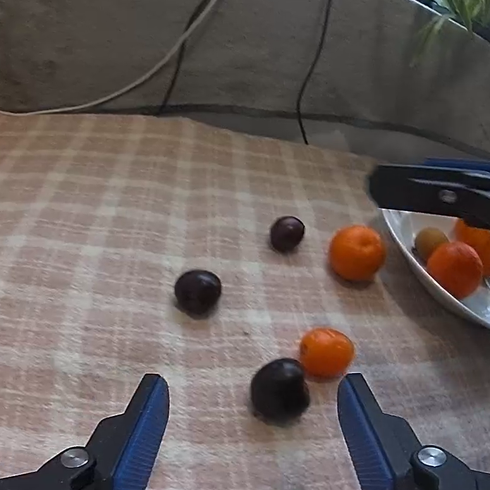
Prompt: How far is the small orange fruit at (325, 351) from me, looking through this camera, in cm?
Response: 18.1

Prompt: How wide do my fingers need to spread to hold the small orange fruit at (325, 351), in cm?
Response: 2.8

